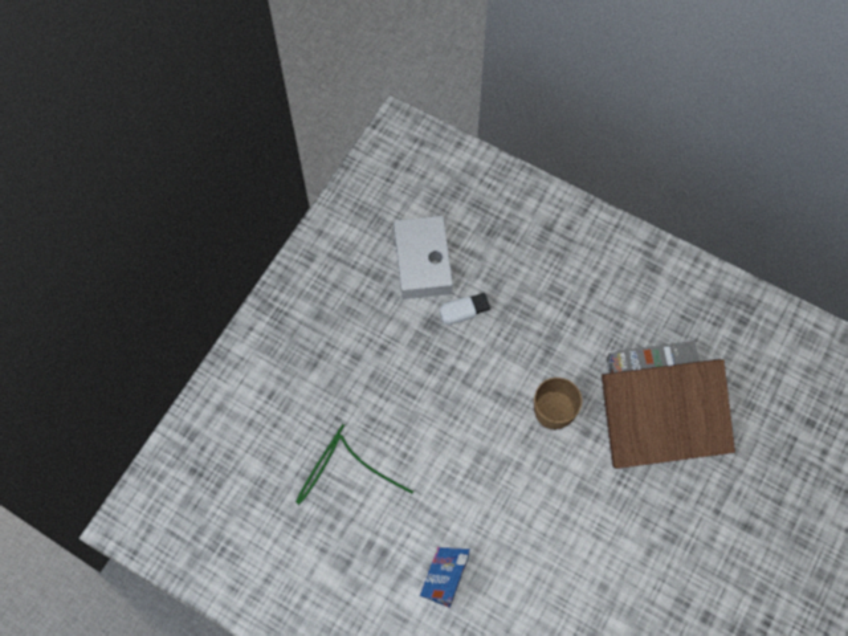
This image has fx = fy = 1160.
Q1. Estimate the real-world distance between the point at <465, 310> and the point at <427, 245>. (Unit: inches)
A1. 3.2

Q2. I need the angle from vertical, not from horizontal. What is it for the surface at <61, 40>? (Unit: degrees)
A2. 0

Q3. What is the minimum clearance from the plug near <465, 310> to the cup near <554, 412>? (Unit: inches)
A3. 4.1

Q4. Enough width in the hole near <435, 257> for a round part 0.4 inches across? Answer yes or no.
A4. Yes.

